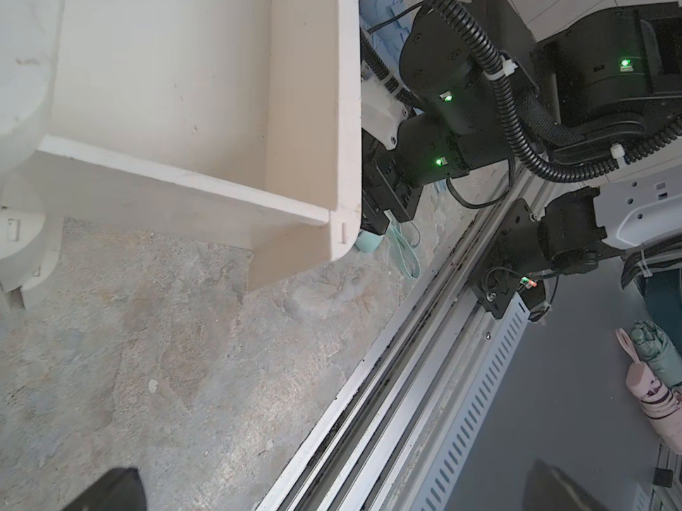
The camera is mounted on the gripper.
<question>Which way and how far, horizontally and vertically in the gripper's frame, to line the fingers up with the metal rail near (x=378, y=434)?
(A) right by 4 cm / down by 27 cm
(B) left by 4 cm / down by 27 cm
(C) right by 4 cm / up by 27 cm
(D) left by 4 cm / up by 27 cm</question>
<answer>(A) right by 4 cm / down by 27 cm</answer>
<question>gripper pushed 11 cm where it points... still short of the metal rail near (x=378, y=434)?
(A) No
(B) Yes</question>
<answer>(B) Yes</answer>
